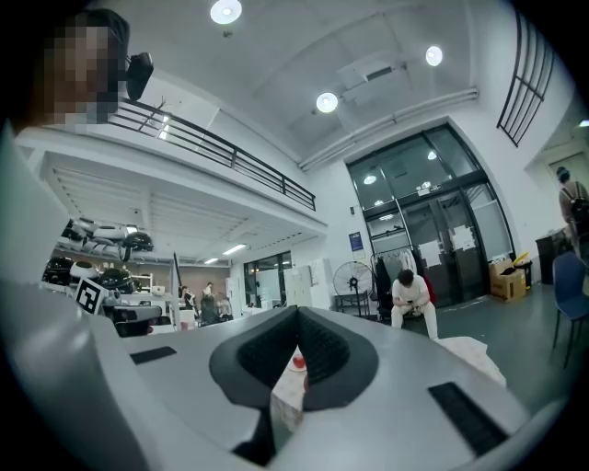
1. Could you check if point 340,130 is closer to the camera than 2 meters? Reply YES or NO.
NO.
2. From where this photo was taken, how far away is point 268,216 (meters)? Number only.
2.55
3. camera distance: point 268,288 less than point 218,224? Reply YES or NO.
NO.
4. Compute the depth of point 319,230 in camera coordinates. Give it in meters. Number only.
3.80
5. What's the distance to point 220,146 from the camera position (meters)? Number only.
2.20
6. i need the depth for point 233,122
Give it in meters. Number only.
2.83
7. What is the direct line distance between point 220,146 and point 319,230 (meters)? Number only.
3.07
